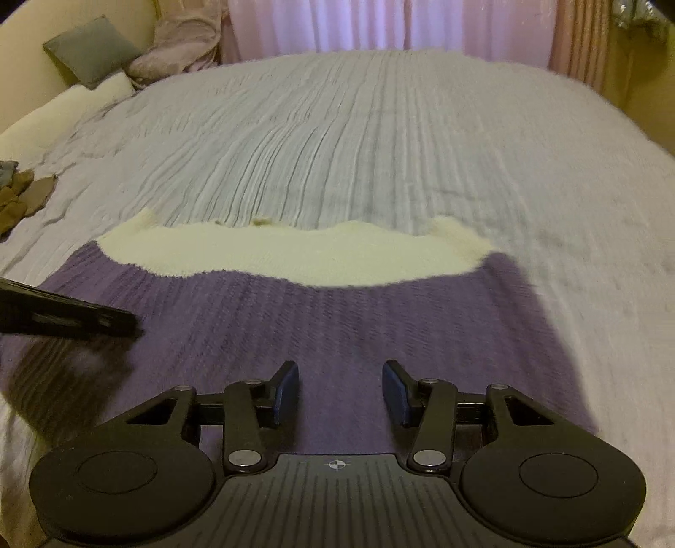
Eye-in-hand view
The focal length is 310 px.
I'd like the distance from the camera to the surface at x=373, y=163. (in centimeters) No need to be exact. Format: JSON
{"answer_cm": 34}
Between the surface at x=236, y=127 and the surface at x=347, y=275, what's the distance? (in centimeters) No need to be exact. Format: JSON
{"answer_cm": 40}
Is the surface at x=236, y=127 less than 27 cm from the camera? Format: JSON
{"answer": false}
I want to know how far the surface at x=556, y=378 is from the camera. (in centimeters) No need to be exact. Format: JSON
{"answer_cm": 16}
